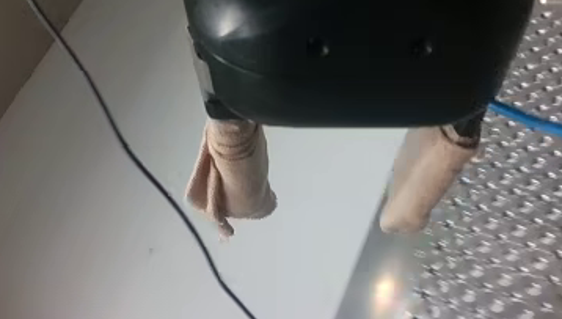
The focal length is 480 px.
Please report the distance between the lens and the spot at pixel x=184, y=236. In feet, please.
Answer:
4.7
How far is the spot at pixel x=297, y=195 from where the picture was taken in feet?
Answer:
4.3
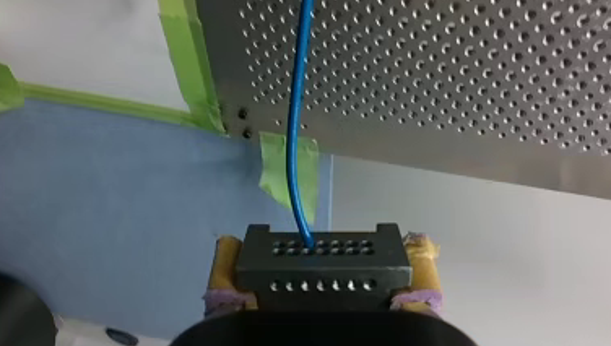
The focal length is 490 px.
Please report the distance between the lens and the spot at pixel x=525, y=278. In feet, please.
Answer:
2.1
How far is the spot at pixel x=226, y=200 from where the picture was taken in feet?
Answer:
2.2
